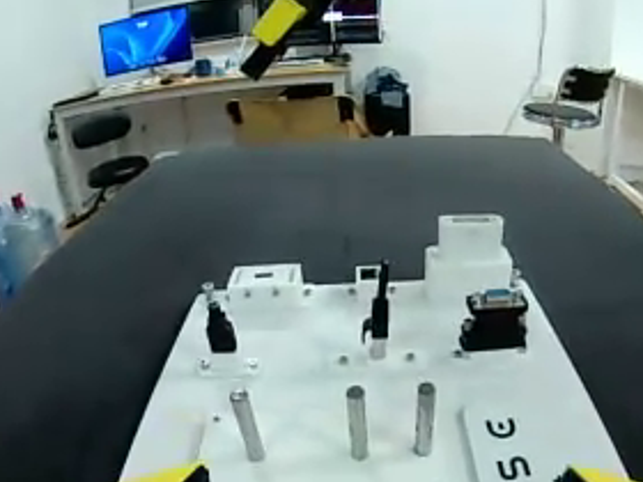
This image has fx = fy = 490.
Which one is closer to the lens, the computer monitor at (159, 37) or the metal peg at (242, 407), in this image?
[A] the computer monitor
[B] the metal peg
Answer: B
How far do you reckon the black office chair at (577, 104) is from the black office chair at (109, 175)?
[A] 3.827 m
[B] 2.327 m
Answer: B
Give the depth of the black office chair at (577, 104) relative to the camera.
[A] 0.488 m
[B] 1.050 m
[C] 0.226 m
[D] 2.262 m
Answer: D
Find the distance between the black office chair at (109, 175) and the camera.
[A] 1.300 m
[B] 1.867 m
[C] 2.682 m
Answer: B
